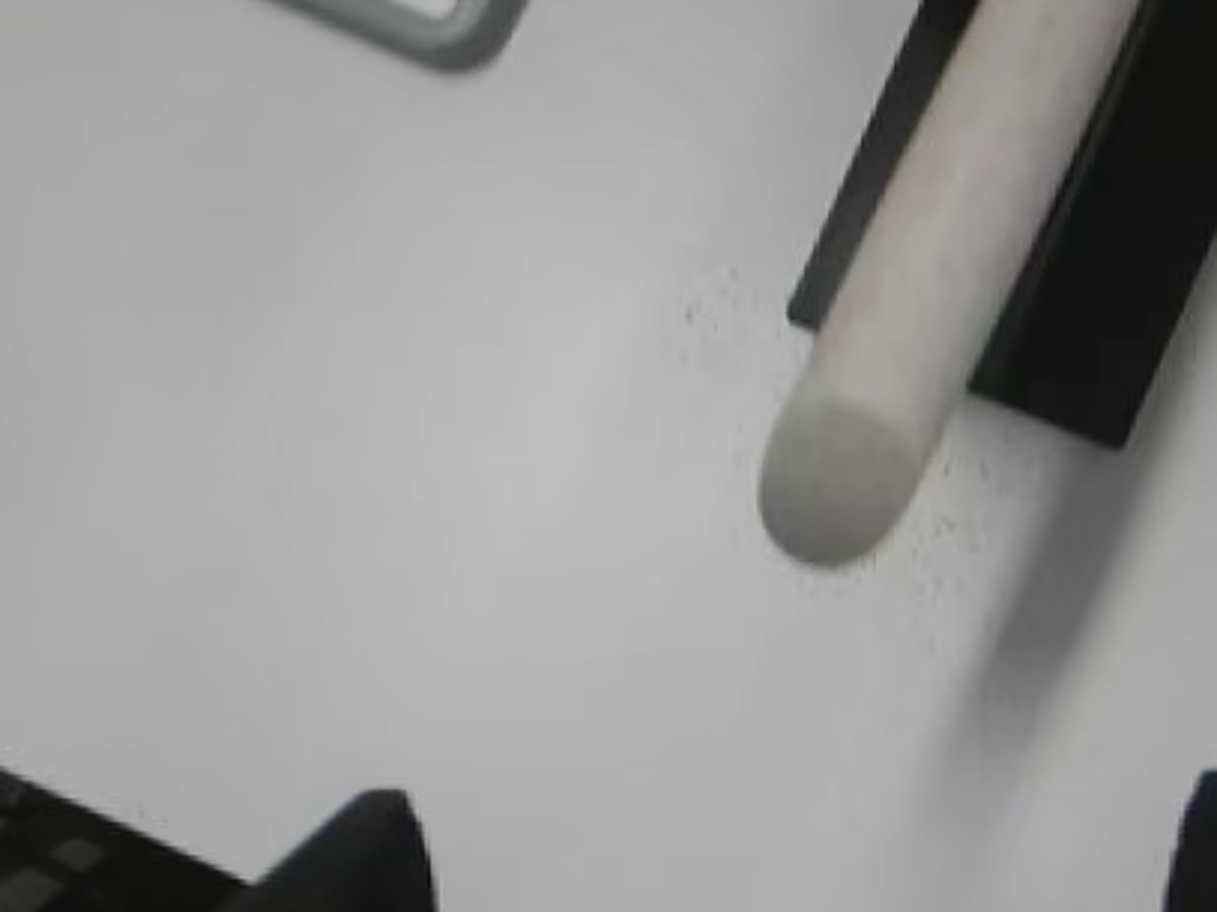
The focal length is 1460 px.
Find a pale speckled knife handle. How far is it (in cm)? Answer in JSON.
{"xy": [1003, 127], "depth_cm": 17.2}
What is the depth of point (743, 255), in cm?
32.4
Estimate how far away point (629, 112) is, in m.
0.328
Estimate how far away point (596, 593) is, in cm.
31.8
